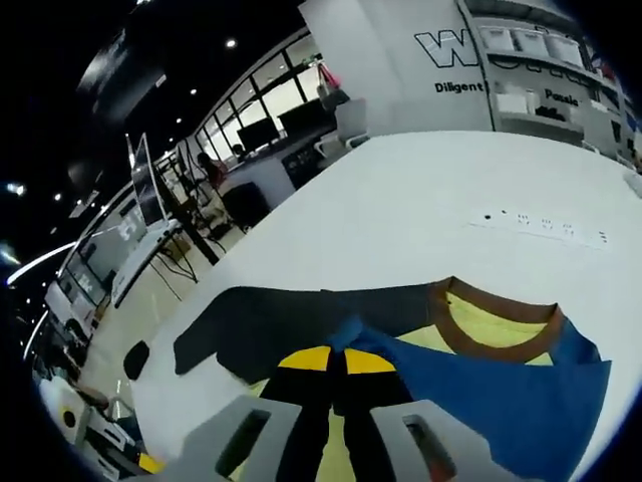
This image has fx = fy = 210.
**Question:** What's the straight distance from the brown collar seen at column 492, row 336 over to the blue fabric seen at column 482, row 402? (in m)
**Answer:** 0.06 m

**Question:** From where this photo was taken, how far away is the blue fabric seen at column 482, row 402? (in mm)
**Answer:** 94 mm

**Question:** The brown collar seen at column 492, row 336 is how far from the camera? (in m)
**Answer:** 0.13 m

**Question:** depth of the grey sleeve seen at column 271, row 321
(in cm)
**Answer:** 24 cm

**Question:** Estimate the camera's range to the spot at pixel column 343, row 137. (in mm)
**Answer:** 1914 mm

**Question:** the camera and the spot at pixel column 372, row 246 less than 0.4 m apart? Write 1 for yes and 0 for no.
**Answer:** 1

